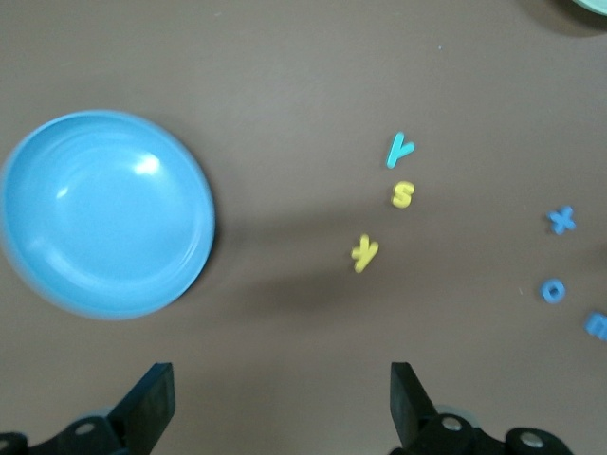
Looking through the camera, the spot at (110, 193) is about 0.361 m away.
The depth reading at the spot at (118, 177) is 0.358 m.
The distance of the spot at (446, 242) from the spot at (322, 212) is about 0.139 m.
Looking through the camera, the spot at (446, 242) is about 0.397 m away.
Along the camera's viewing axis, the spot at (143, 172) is 0.358 m out.
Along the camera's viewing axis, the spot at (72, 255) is 0.368 m out.
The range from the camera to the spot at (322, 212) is 0.383 m.
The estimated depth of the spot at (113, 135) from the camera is 0.344 m.
